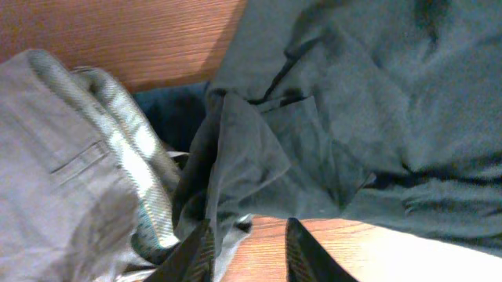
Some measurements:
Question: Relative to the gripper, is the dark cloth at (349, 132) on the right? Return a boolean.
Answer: True

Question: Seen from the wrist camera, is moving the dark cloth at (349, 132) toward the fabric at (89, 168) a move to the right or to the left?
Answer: Left.

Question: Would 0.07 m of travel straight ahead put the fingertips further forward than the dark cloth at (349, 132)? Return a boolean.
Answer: False

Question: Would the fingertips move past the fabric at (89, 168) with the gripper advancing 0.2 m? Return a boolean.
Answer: True

